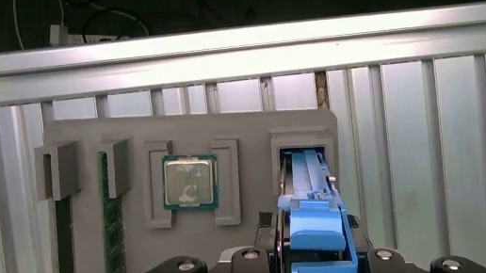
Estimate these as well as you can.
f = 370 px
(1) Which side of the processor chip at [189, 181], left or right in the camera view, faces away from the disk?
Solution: left
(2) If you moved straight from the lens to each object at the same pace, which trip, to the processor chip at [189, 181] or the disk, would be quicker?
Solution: the disk
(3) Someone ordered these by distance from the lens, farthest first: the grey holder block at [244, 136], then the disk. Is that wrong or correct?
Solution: correct
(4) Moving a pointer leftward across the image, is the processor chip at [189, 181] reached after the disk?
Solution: yes
